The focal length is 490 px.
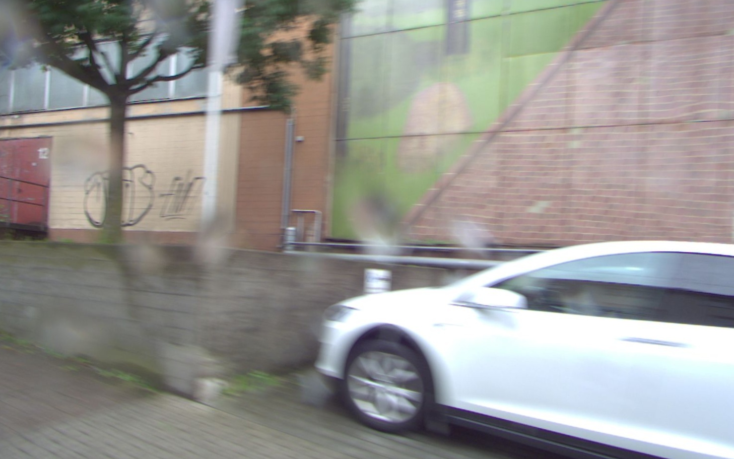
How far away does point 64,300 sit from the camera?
5059mm

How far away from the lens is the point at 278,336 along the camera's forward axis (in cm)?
496

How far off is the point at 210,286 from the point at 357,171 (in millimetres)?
7490

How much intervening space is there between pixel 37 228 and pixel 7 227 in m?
1.24

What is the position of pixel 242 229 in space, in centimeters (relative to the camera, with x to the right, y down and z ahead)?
(-304, 0, 1177)

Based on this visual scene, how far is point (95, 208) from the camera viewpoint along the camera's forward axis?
13.2 metres

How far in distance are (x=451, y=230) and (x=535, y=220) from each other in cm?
168

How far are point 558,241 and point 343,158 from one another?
494 cm

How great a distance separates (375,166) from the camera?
1124 centimetres

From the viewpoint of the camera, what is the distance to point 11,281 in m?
5.63

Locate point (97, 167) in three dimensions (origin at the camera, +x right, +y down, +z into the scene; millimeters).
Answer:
(-7511, -1658, 13300)

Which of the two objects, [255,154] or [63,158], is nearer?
[255,154]

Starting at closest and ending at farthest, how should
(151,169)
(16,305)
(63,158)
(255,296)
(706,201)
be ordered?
(255,296) < (16,305) < (706,201) < (151,169) < (63,158)

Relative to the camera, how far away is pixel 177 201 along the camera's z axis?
40.7 ft

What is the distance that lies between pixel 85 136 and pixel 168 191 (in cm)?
335

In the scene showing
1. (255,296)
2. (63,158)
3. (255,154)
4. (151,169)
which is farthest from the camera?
(63,158)

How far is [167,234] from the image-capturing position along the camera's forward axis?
12.4 meters

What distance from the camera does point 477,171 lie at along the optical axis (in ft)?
34.7

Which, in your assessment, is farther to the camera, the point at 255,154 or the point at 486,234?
the point at 255,154

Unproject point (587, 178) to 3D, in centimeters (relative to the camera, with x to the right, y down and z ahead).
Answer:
(429, -93, 995)

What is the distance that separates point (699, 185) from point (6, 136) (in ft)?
58.6

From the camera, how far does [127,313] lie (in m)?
4.50
